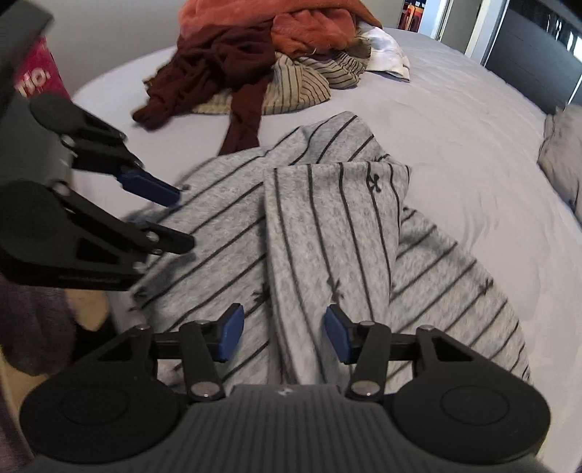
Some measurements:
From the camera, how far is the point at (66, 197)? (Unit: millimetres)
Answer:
92
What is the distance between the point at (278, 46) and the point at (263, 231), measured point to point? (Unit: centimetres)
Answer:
34.0
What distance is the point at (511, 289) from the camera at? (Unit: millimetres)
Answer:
237
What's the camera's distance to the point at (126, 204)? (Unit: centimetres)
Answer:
26.2
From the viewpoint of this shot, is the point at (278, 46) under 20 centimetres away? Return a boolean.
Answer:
false
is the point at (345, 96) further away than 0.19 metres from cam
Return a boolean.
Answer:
true
